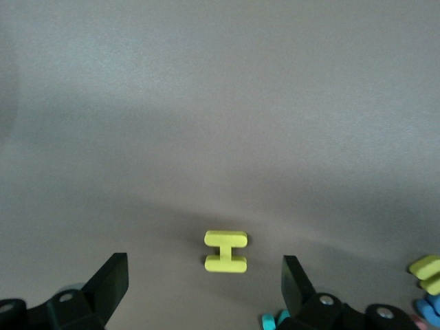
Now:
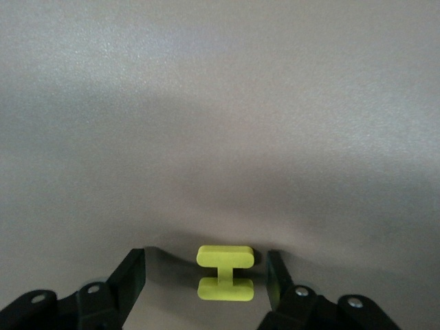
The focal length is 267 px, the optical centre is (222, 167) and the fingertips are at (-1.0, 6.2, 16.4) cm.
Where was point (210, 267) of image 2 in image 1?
[214, 246]
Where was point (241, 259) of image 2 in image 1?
[237, 240]
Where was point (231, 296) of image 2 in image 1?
[229, 269]
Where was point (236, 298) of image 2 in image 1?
[233, 270]
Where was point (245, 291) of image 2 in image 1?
[240, 265]
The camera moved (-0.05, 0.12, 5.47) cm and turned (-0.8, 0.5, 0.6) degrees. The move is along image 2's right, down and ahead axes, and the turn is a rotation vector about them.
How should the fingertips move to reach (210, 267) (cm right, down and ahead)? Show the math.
Match in image 1: (214, 246)
Lens distortion: small
Without the rotation = (214, 246) rotated by (0.8, -0.5, -0.6) degrees = (213, 242)
Parallax in y = 242 − 267 = -25 px
Pixels from centre = 242 − 167 = 75 px
Depth = (focal length × move down − pixels from centre × move ahead) ÷ parallax = (267 × 0.12 − 75 × 5.47) ÷ (-25) = (32.04 − 410.25) ÷ (-25) = -378.21 ÷ (-25) = 15.1 cm
Right of the camera = (x − centre x) × depth ÷ focal length = (210 − 222) × 15.1 ÷ 267 = -0.7 cm
Down from the camera = (y − centre y) × depth ÷ focal length = (267 − 167) × 15.1 ÷ 267 = 5.7 cm
Offset = (right, down, depth) − fingertips = (-0.7, 5.7, 15.1) − (-1.0, 6.2, 16.4) = (0.3, -0.5, -1.3) cm
Is that point where the fingertips would close? yes
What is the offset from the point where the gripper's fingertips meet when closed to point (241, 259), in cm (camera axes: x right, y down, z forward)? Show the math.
Match in image 1: (237, 240)
Lens distortion: small
Without the rotation = (237, 240) rotated by (0.8, -0.5, -0.6) degrees = (235, 236)
Parallax in y = 236 − 259 = -23 px
Pixels from centre = 236 − 167 = 69 px
Depth = (focal length × move down − pixels from centre × move ahead) ÷ parallax = (267 × 0.12 − 69 × 5.47) ÷ (-23) = (32.04 − 377.43) ÷ (-23) = -345.39 ÷ (-23) = 15.0 cm
Right of the camera = (x − centre x) × depth ÷ focal length = (241 − 222) × 15.0 ÷ 267 = 1.1 cm
Down from the camera = (y − centre y) × depth ÷ focal length = (259 − 167) × 15.0 ÷ 267 = 5.2 cm
Offset = (right, down, depth) − fingertips = (1.1, 5.2, 15.0) − (-1.0, 6.2, 16.4) = (2.1, -1.0, -1.4) cm
Is that point where the fingertips would close? maybe
